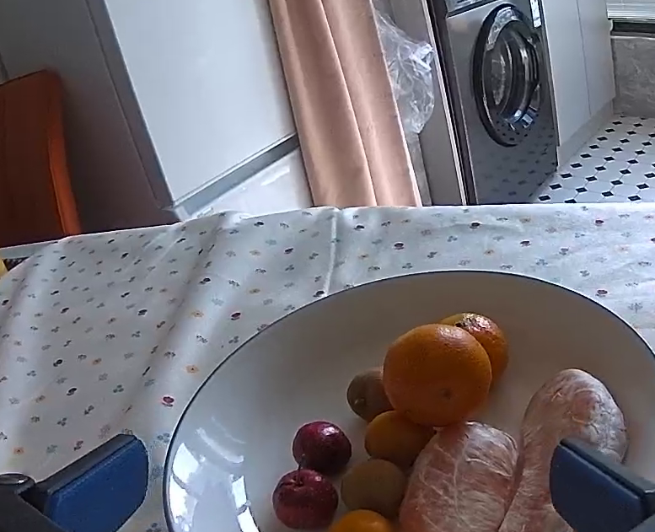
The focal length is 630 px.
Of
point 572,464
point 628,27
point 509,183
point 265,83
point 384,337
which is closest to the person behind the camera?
point 572,464

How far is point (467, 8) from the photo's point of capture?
158.1cm

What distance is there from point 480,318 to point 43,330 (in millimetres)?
344

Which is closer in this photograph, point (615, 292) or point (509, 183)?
point (615, 292)

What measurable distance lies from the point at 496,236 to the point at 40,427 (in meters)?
0.322

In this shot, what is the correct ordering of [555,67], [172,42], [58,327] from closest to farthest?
[58,327] < [172,42] < [555,67]

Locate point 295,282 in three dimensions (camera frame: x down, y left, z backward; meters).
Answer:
(0.011, 0.022, -0.430)

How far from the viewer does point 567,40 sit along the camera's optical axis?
6.724 feet

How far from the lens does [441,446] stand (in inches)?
9.15

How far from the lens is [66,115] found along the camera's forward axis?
1153 millimetres

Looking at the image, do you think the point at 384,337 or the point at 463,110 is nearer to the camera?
the point at 384,337

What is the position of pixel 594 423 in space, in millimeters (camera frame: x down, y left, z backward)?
(58, -98, -212)

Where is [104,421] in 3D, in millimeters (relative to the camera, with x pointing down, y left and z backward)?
(89, 130, -342)

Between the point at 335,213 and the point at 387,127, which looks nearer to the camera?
the point at 335,213

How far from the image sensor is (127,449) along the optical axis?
0.119 meters

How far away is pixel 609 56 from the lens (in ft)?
7.730

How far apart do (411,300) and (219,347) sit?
129 mm

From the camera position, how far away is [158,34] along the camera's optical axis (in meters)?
0.994

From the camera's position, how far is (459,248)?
0.416 meters

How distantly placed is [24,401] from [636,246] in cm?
40.9

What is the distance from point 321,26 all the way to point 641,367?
1.074 m

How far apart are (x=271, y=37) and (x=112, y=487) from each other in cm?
117.1

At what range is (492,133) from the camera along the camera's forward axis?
174.9cm
